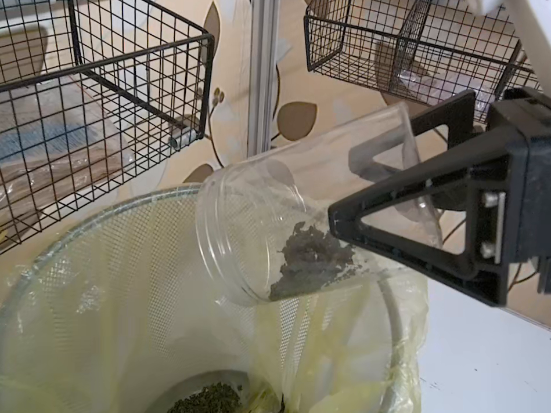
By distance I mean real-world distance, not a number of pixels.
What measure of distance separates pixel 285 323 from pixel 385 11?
428 mm

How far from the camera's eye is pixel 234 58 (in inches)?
26.06

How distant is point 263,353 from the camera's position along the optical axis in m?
0.453

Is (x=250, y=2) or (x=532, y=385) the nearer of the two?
(x=532, y=385)

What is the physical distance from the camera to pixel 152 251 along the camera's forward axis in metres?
0.360

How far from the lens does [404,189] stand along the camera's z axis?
17.8 centimetres

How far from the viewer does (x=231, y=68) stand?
2.177 feet

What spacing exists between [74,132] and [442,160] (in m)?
0.244

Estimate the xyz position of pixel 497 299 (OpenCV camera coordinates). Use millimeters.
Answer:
(99, 39, 165)

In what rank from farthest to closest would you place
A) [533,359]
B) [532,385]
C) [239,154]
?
1. [239,154]
2. [533,359]
3. [532,385]

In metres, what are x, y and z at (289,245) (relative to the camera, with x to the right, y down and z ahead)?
(0.008, 0.021, 0.216)

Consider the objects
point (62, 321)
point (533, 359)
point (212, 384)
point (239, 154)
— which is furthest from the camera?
point (239, 154)

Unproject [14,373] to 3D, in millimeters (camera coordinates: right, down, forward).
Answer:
(-147, 90, 221)

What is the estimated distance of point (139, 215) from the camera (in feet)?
1.122

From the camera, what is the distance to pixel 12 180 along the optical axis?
234mm

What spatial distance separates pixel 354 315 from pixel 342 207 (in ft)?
0.508

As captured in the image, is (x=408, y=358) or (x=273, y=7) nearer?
(x=408, y=358)

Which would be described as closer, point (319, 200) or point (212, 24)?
point (319, 200)

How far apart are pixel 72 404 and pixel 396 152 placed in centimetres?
29.7

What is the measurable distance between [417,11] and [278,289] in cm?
46.9

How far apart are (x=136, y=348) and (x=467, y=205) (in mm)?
338

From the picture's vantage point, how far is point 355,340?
300 millimetres

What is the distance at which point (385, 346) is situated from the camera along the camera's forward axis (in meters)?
0.252
